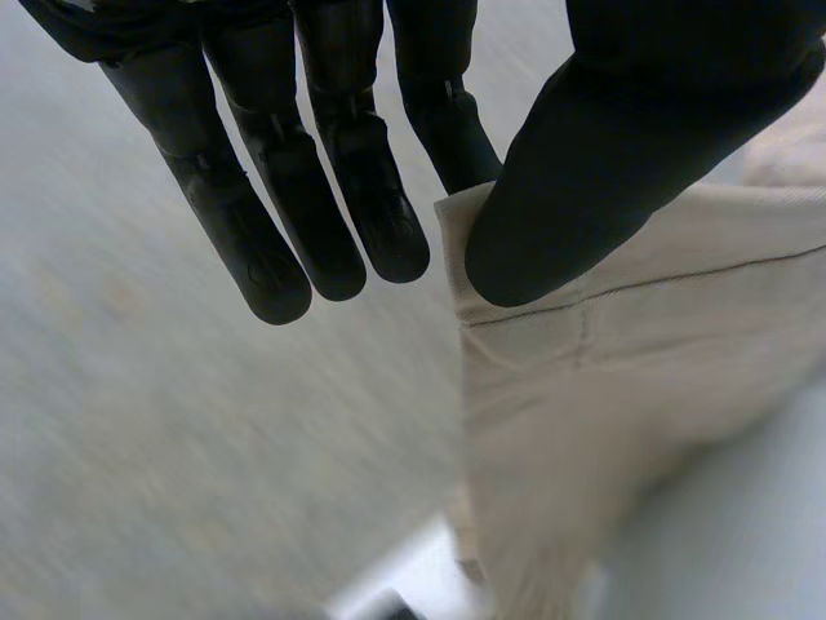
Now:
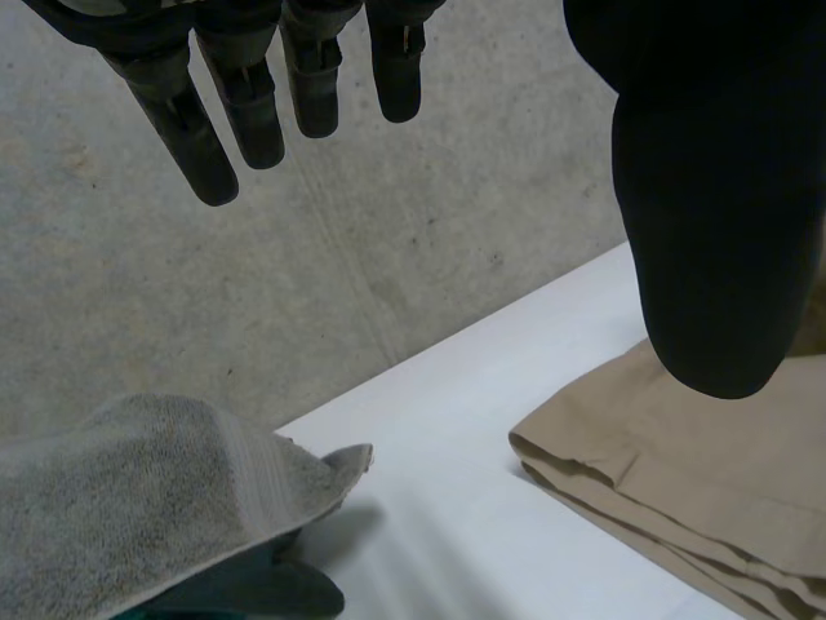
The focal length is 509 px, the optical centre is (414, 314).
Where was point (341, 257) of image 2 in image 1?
[411, 351]
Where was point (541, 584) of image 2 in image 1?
out of view
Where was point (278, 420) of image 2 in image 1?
[365, 556]
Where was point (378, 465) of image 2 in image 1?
out of view
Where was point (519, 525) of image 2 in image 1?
out of view
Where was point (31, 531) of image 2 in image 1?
out of view
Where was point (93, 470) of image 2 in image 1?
out of view
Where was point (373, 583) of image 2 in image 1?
out of view
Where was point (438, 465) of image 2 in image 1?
out of view
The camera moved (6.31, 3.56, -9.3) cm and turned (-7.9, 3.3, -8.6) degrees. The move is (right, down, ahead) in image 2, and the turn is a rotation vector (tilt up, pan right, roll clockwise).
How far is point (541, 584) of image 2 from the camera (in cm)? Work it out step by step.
Match in image 1: out of view, so can't triangulate
Depth ≈ 26.1 cm
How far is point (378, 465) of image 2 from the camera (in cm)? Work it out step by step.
Match in image 1: out of view, so can't triangulate
Depth ≈ 45.6 cm
